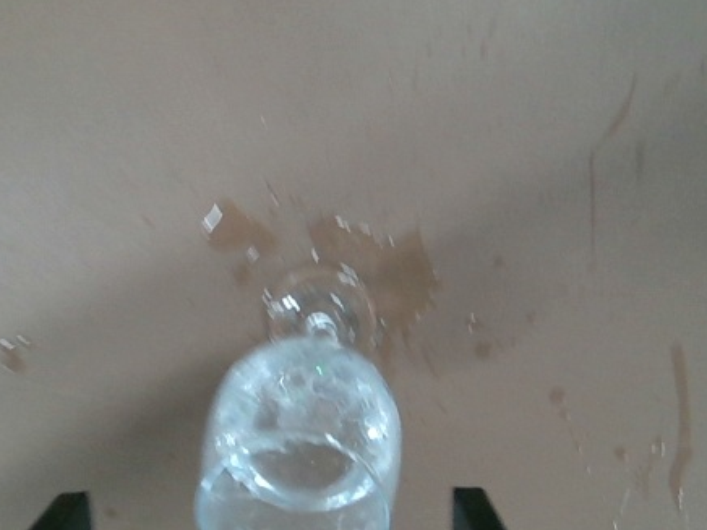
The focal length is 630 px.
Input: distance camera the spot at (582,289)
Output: 0.386 m
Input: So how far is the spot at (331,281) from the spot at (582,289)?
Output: 0.152 m
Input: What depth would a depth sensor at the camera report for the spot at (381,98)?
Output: 0.360 m
